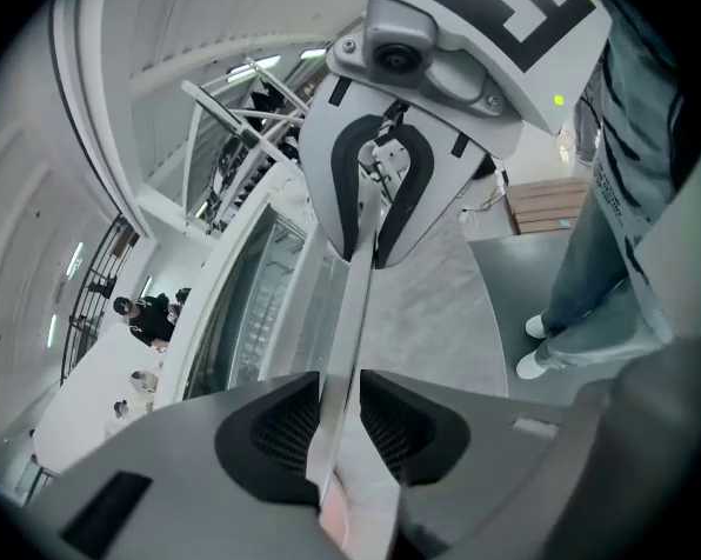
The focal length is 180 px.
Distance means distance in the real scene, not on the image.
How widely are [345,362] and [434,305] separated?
205 mm

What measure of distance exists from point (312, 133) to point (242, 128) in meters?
1.05

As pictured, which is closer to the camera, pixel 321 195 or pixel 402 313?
pixel 321 195

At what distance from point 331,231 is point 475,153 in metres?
0.10

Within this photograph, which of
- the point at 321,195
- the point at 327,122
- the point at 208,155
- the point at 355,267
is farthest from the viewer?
the point at 208,155

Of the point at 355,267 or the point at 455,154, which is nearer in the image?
the point at 455,154

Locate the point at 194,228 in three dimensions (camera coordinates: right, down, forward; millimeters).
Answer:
(-2135, -719, 1904)

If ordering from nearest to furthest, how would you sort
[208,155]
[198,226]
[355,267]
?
1. [355,267]
2. [208,155]
3. [198,226]

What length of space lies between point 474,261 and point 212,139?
6.317ft

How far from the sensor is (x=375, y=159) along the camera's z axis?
151.9cm

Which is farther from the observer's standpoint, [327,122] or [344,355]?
[344,355]

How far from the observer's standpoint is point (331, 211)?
10.6 cm

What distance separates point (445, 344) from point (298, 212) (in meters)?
0.30

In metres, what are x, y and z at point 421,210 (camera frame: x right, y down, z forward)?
(0.043, -0.042, 0.099)

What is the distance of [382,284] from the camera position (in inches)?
14.19

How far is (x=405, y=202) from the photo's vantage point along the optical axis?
0.338ft

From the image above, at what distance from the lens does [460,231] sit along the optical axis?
0.950 feet

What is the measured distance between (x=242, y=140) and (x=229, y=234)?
94.3 cm

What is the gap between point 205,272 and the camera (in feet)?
0.58

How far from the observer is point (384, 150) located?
1.41 meters

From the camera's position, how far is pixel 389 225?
0.381 feet

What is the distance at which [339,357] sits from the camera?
0.11 metres

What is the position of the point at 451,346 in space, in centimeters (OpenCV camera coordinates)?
(14.0, 9.1, 22.1)
